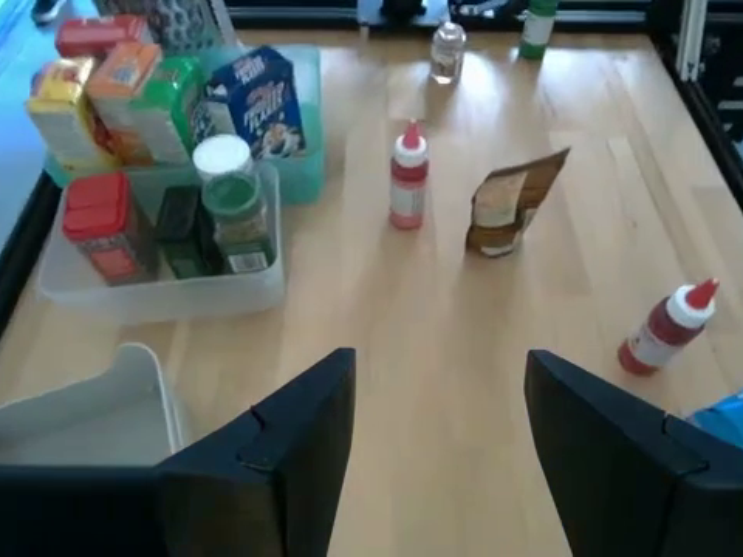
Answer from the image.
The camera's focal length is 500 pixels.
### Which word, right or left, makes 'the small bottle @ <678, 317> is not to the ___ of the gripper' true from the camera's view?
Options: left | right
left

### If the items were listed from top to bottom as they appear in the image, would the small bottle @ <678, 317> come after the brown packet @ <510, 194>?
Options: no | yes
yes

### I want to add a text label beside the small bottle @ <678, 317> on its side facing the gripper. Should it go to the left or right of the small bottle @ <678, 317>?
Options: right | left
left

### Trimming one side off the image so that the brown packet @ <510, 194> stays in, which side goes, the right or left?
Options: left | right
left

### If someone wants the gripper to back off from the brown packet @ <510, 194>, which way, right or left, should they move it in the camera's view?
Options: left | right
left

### Someone sharing the camera's viewpoint is told to glance toward the yellow box @ <73, 132>. With 12 o'clock straight ahead, should they glance nearer 3 o'clock or 9 o'clock?
Options: 9 o'clock | 3 o'clock
9 o'clock

